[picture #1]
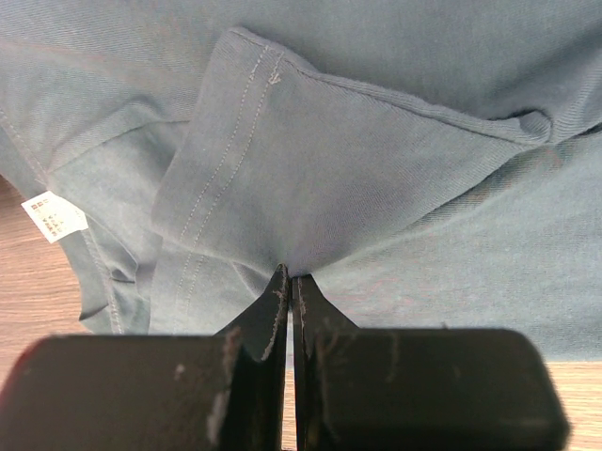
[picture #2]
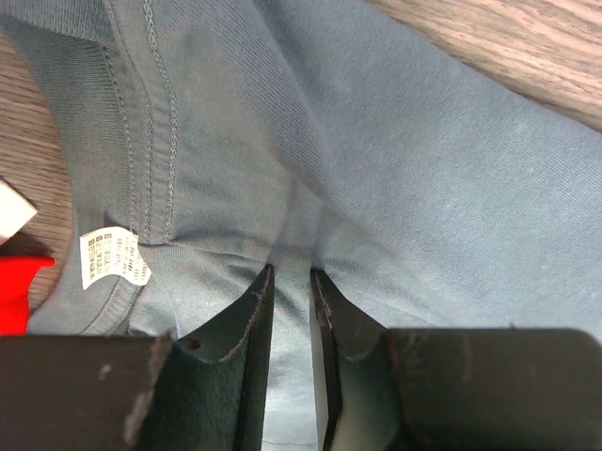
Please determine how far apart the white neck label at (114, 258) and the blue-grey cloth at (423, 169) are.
Close to 0.121 m.
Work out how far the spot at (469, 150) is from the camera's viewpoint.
0.122 m from the camera.
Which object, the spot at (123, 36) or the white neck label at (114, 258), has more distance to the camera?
Looks like the white neck label at (114, 258).
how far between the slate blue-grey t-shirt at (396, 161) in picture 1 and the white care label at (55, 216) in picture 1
0.183 m
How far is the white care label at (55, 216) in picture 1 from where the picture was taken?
The depth is 0.200 m.
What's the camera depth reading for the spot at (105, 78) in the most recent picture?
It's roughly 0.110 m from the lens.
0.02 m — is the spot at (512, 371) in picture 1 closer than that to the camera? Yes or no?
No
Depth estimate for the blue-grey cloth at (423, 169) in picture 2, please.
That's 0.127 m.
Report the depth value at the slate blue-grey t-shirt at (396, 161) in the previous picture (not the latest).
0.134 m or so.
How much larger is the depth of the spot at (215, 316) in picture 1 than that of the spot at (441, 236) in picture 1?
Around 0.046 m, I think.
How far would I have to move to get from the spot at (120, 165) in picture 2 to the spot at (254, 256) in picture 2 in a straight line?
I get 0.058 m.
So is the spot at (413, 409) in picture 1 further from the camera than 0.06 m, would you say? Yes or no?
No
